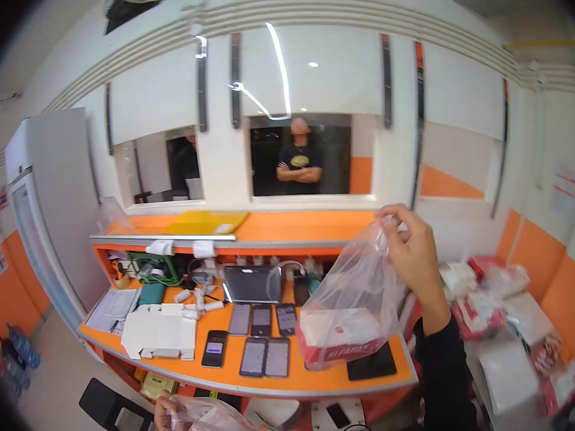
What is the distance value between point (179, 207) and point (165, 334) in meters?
0.614

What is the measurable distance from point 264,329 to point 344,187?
216.8 cm

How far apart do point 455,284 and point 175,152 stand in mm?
1789

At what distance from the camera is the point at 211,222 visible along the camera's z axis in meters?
0.879

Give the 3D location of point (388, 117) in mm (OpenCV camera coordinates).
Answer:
(433, -435, 836)

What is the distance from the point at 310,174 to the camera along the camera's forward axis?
1.944 meters

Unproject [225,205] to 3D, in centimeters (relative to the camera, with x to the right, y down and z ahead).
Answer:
(-28.4, -4.5, 98.7)

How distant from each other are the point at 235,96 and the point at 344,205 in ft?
2.217

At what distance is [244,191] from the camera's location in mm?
973

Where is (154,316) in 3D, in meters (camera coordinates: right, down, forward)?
(-0.584, 0.424, 0.761)

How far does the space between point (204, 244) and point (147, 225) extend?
1.150 ft

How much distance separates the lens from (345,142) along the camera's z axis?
2445 mm

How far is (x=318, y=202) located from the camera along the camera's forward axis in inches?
37.77

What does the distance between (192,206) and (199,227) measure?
235mm

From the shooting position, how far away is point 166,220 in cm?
90.3

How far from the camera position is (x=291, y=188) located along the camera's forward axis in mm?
2299

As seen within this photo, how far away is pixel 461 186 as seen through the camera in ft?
3.869

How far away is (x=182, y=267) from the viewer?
963 millimetres
